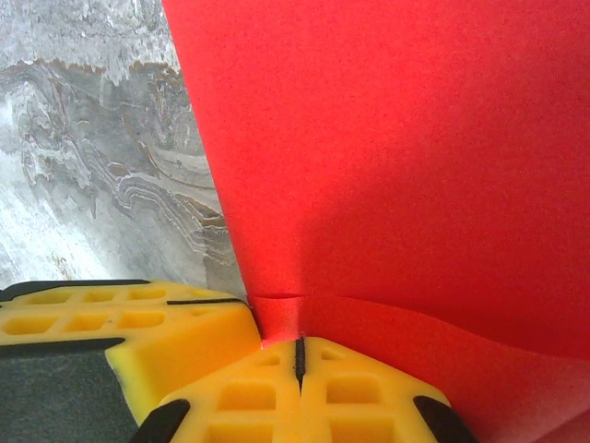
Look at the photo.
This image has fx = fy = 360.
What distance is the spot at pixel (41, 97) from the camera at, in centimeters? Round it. about 17 cm
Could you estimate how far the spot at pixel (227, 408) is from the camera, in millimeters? about 69 mm
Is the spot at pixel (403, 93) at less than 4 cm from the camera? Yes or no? no
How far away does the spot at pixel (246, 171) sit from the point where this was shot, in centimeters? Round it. about 9 cm
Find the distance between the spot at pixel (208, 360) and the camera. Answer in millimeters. about 86 mm
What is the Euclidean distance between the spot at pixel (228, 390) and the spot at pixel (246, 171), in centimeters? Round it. about 5 cm
